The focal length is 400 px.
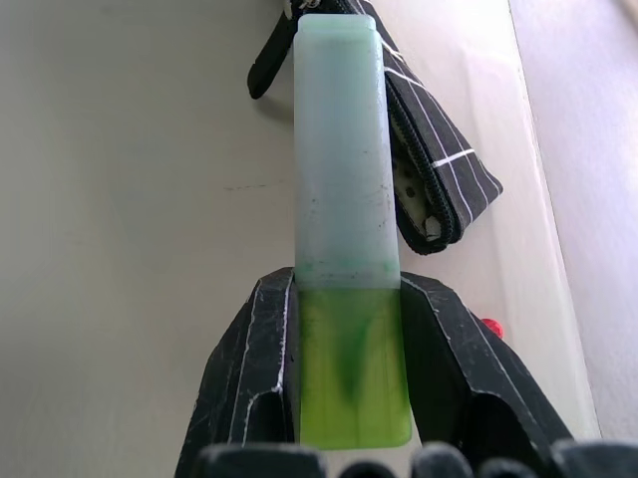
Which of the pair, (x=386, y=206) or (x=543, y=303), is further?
(x=543, y=303)

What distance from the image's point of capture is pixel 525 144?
0.270 m

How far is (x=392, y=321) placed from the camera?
8.5 centimetres

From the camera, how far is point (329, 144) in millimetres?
94

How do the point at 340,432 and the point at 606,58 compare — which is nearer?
the point at 340,432

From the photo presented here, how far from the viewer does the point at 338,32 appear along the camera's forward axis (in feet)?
0.337

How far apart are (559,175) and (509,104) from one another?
0.062 metres

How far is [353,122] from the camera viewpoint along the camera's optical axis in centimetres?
9.6

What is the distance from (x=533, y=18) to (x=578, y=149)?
110 mm

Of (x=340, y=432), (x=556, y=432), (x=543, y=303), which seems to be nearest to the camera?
(x=556, y=432)

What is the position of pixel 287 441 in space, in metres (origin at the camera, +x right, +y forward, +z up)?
(-0.004, 0.061, -0.032)

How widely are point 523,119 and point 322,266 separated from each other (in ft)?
0.833

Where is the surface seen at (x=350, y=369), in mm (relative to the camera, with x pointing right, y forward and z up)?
(8, 83, -28)

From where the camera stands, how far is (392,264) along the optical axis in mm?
88

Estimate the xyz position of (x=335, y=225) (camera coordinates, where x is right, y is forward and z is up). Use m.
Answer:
(0.005, 0.089, 0.003)

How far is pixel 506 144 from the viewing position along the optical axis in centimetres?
26.3

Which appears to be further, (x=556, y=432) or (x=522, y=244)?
(x=522, y=244)

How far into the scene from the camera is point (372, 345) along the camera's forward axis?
0.084 m

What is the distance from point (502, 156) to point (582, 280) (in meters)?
0.100

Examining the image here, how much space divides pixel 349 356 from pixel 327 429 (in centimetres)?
1.6

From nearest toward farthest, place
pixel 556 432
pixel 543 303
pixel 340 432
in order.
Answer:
pixel 556 432 < pixel 340 432 < pixel 543 303

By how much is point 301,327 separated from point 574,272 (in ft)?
0.825

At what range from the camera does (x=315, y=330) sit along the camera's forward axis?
3.33 inches
